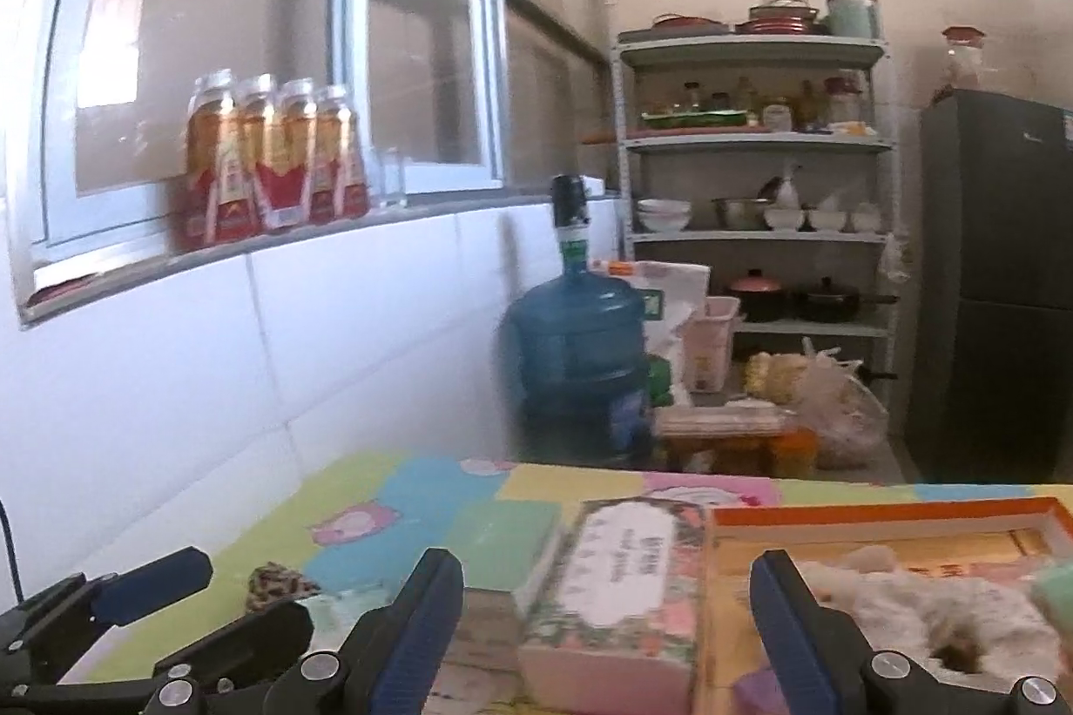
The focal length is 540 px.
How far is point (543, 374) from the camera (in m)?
1.046
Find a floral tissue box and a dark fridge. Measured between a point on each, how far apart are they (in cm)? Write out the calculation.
Floral tissue box: pixel (610, 637), depth ≈ 23.7 cm
Dark fridge: pixel (1006, 165), depth ≈ 124.6 cm
Difference in the image plane ≈ 158.0 cm
Depth difference = 124.6 - 23.7 = 100.9 cm
Total distance = √(difference in the image plane² + depth difference²) = √(158.0² + 100.9²) = 187.5 cm
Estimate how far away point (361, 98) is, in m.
0.649
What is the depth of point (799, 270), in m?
2.023
